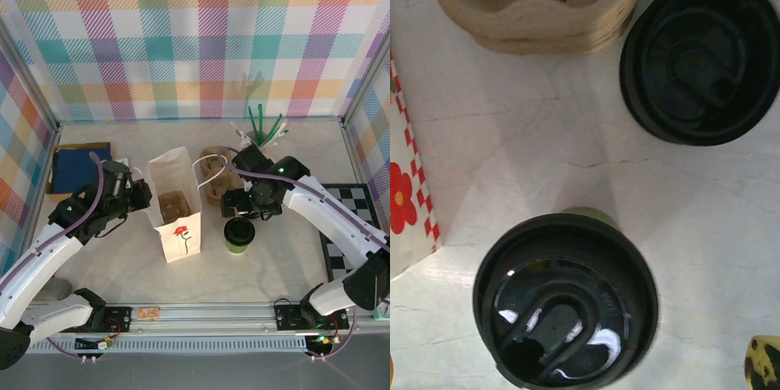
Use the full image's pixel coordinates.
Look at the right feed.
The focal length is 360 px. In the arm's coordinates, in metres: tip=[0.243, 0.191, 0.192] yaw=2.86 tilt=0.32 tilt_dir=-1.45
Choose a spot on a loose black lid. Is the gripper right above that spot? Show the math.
Loose black lid: at (701, 68)
Spot straight below the gripper: (584, 279)
Error right in the picture ≈ 0.064 m
Error up in the picture ≈ 0.103 m
Picture right, in the arm's axes = (cos(yaw), sin(yaw)) = (cos(2.86), sin(2.86)) = (-0.961, 0.278)
Picture up, in the arm's axes = (-sin(yaw), cos(yaw)) = (-0.278, -0.961)
Move = error right × picture right + error up × picture up = 0.064 × (-0.961, 0.278) + 0.103 × (-0.278, -0.961) = (-0.090, -0.081) m
Target = tip + move = (0.243, 0.191) + (-0.090, -0.081) = (0.153, 0.110) m
Distance to move = √((-0.090)² + (-0.081)²) = 0.121 m
Lined up (within 0.02 m)? 0.121 ≥ 0.02, so no
